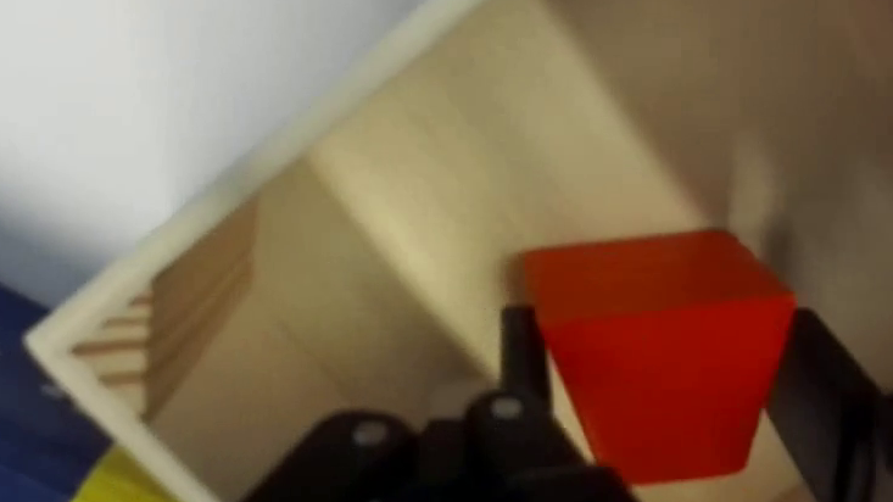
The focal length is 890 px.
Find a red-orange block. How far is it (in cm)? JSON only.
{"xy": [662, 308], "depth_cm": 15.1}
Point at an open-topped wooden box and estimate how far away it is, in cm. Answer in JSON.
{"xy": [759, 65], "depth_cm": 16.9}
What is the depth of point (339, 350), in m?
0.183
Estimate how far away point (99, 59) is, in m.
0.167
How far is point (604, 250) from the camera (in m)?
0.175
